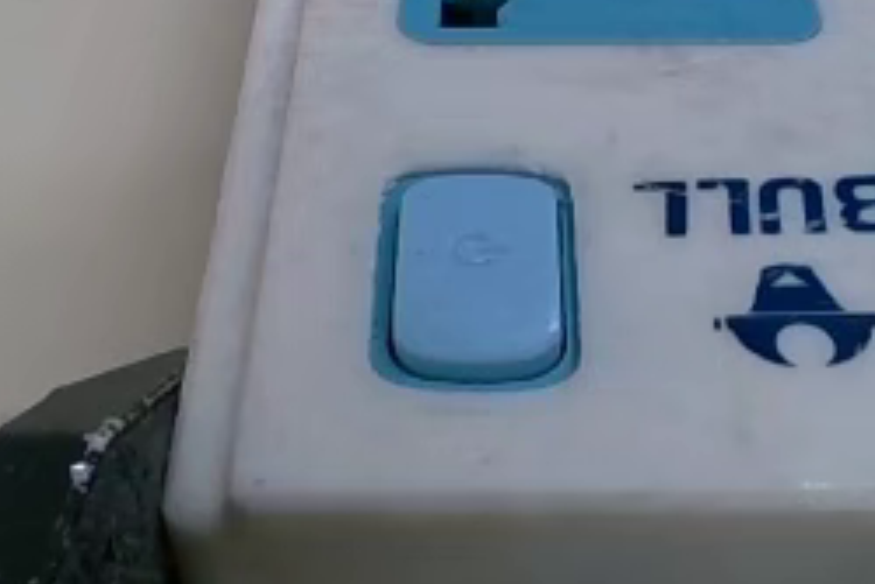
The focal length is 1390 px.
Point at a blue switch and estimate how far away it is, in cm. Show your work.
Location: (474, 274)
Edges: (376, 279), (572, 279)
Apparent size = 572 - 376 = 196 px
Real size ≈ 1.2 cm
Distance from the camera = focal length * real size / apparent size = 1390 * 1.2 / 196 = 8.5 cm
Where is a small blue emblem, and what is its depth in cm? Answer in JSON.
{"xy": [792, 309], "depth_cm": 8.6}
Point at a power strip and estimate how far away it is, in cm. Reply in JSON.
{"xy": [631, 110], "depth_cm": 10.0}
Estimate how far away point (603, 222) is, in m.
0.091
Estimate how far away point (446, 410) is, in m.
0.081
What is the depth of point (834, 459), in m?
0.078
